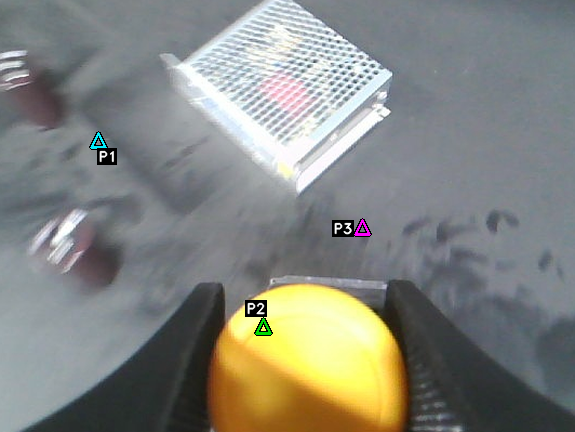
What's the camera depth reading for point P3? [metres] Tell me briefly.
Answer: Its depth is about 0.354 m.
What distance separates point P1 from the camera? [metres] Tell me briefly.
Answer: Looks like 0.385 m.
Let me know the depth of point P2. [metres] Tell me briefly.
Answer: It's 0.102 m away.
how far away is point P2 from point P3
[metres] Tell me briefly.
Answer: They're about 0.258 m apart.
